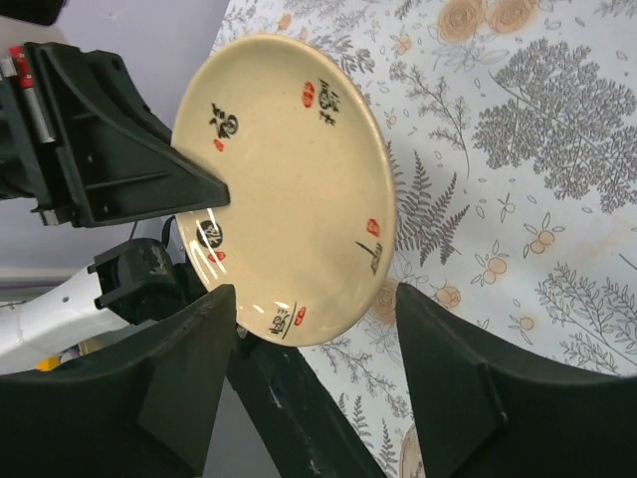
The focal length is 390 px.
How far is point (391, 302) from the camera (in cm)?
33.5
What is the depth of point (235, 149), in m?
0.22
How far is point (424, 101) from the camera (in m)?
0.33
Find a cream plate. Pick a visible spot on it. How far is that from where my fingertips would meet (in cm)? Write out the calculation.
Where the fingertips would meet: pixel (315, 293), depth ≈ 14.9 cm
Cream plate: pixel (273, 119), depth ≈ 19.8 cm
Forward = object depth − fingertip depth = 19.8 − 14.9 = 4.9 cm
Right of the fingertips ≈ -2.2 cm
Down from the fingertips ≈ -8.2 cm
Total distance = √(forward² + right² + down²) = √(4.9² + (-2.2)² + (-8.2)²) = 9.8 cm
